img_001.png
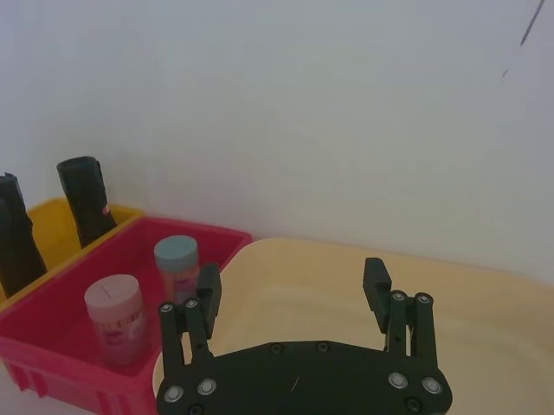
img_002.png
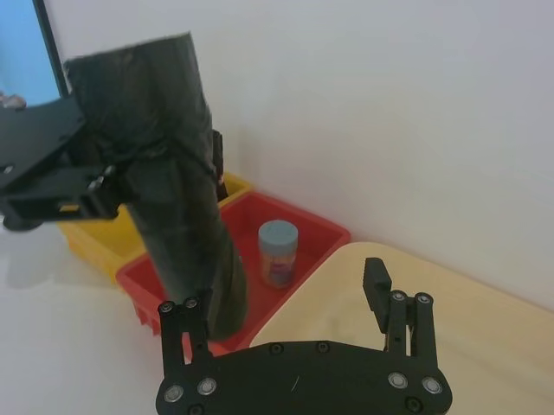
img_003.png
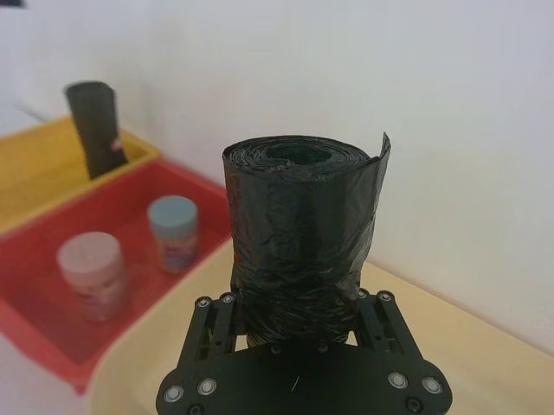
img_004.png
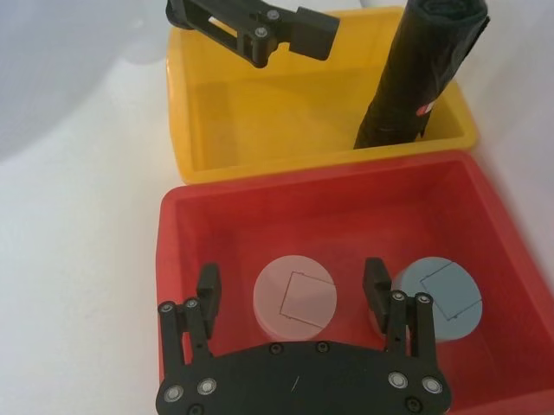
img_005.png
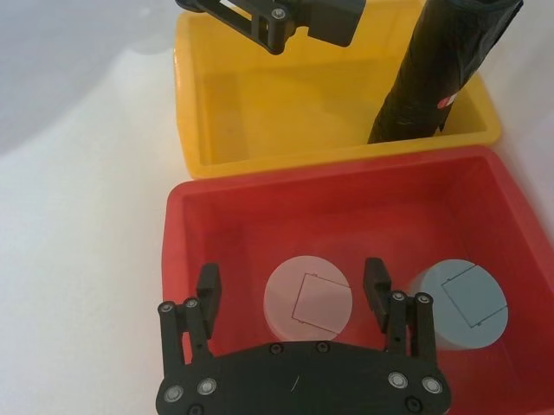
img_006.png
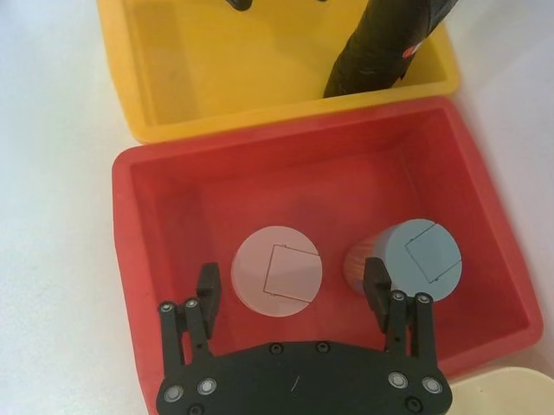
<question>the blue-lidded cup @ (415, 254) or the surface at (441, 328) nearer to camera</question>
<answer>blue-lidded cup @ (415, 254)</answer>
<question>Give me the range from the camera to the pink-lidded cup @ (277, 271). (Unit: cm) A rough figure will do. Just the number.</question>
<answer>18</answer>
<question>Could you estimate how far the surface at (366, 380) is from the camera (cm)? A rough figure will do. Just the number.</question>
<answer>10</answer>
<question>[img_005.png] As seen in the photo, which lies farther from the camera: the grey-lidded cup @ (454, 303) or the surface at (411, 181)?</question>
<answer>surface at (411, 181)</answer>
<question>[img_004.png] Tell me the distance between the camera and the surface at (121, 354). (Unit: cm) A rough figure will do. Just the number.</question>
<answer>26</answer>
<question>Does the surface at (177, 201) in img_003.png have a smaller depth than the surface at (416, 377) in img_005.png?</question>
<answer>No</answer>
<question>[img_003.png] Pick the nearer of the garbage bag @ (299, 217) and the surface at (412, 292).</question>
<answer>garbage bag @ (299, 217)</answer>
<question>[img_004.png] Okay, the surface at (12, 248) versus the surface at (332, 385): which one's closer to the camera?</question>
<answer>surface at (332, 385)</answer>
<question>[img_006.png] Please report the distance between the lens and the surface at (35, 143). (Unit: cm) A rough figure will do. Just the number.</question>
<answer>26</answer>
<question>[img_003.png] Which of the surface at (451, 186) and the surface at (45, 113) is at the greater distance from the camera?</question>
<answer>surface at (45, 113)</answer>
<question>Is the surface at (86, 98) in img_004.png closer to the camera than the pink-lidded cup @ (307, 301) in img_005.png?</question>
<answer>No</answer>
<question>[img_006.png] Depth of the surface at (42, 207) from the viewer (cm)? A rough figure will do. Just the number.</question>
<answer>25</answer>
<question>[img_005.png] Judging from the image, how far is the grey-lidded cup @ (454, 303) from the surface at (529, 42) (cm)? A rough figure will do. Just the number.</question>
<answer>19</answer>
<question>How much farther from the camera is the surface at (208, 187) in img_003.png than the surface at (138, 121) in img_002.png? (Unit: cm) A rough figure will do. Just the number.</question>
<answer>28</answer>
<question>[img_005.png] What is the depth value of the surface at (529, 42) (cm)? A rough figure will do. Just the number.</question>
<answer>23</answer>
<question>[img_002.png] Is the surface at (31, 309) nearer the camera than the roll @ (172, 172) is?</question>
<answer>No</answer>
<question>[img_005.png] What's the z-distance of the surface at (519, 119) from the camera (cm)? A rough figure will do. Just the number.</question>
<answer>25</answer>
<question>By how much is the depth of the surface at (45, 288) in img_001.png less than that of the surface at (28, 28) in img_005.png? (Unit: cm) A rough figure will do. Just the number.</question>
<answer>5</answer>
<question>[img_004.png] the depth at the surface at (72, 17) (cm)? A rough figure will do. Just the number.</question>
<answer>43</answer>
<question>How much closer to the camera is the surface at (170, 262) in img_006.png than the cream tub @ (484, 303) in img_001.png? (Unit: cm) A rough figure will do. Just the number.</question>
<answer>12</answer>
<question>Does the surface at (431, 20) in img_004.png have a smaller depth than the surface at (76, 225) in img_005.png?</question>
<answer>Yes</answer>
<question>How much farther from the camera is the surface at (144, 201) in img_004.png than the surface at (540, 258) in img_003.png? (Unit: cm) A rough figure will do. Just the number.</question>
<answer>6</answer>
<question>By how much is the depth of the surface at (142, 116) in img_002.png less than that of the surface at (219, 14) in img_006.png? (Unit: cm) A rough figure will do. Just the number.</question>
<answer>17</answer>
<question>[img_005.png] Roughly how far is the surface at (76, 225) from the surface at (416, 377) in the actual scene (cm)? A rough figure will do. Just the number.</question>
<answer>30</answer>
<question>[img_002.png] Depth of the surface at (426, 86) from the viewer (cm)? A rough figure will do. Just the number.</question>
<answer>33</answer>
